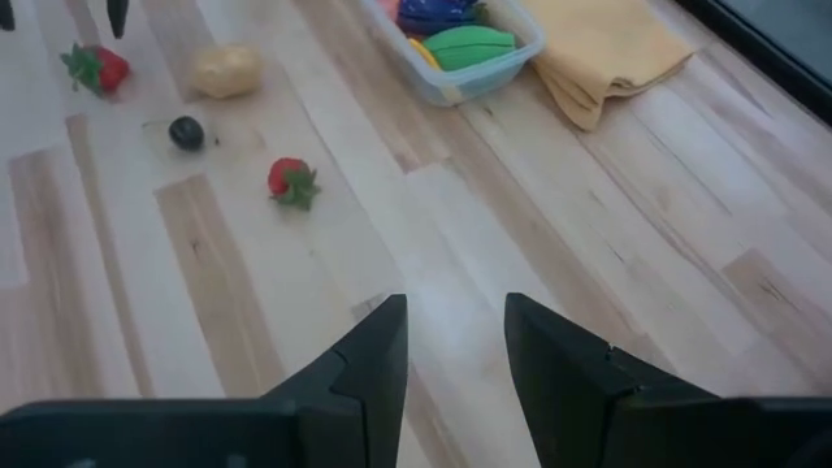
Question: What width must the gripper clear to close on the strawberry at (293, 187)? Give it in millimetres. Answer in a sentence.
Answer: The physical width of the strawberry at (293, 187) comes out to 38mm.

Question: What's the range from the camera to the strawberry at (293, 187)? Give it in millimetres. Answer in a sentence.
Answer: The strawberry at (293, 187) appears at a camera distance of 304mm.

